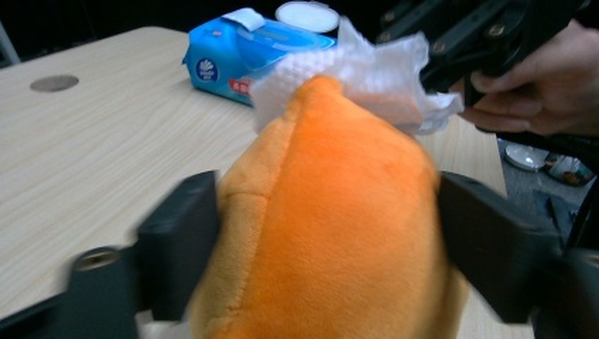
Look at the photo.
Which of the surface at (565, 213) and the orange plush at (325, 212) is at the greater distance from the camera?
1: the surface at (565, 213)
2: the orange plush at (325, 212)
1
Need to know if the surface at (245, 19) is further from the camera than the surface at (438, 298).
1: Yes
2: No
1
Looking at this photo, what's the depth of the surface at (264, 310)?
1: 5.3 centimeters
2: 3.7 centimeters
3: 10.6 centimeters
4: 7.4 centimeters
4
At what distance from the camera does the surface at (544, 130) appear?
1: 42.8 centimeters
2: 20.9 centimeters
2
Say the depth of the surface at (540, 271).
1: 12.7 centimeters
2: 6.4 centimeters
2
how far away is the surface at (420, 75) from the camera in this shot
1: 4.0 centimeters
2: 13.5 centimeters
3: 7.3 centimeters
2
